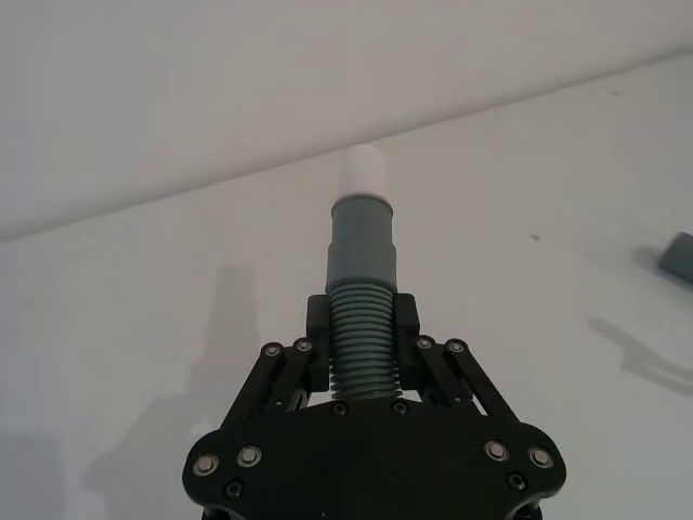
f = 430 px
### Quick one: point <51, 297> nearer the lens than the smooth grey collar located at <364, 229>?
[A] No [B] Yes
A

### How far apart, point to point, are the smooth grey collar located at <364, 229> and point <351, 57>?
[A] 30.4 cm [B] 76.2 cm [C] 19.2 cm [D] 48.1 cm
C

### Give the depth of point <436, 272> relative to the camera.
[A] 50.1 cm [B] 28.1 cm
B

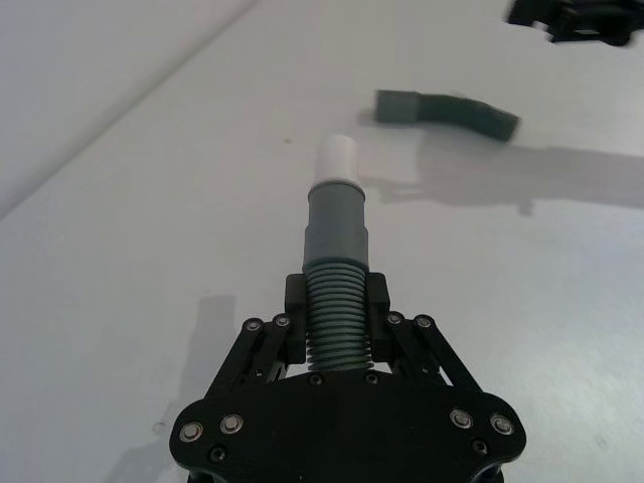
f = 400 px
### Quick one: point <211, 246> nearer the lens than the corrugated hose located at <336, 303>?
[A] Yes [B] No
B

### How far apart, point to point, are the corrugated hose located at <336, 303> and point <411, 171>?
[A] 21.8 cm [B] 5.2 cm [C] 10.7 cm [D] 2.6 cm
A

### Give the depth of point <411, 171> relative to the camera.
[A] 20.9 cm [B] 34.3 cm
B

